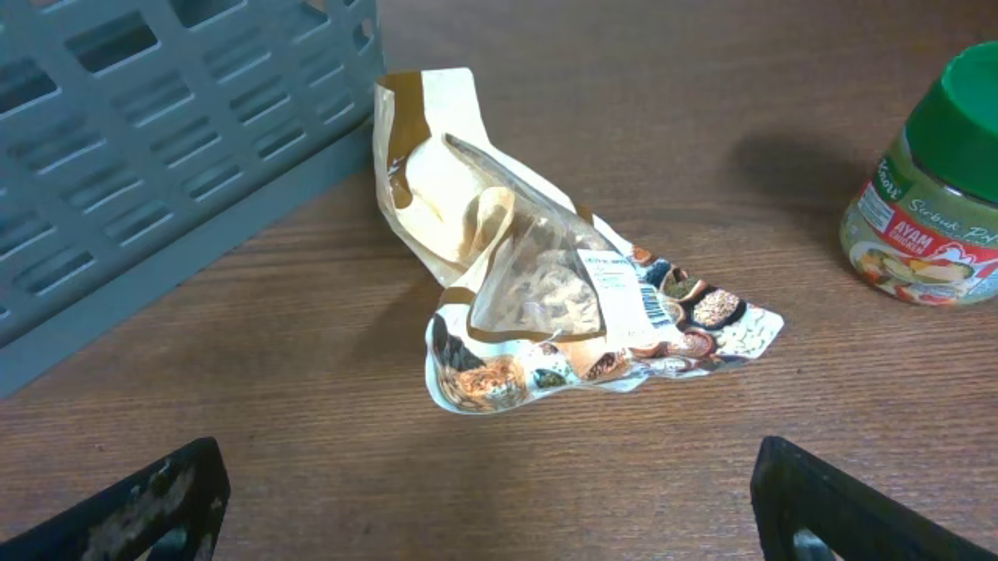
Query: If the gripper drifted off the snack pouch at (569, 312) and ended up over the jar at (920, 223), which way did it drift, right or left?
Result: right
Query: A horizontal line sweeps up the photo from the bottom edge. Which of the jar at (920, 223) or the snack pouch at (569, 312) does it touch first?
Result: the snack pouch
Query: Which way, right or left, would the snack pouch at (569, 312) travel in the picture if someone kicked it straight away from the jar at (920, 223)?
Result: left
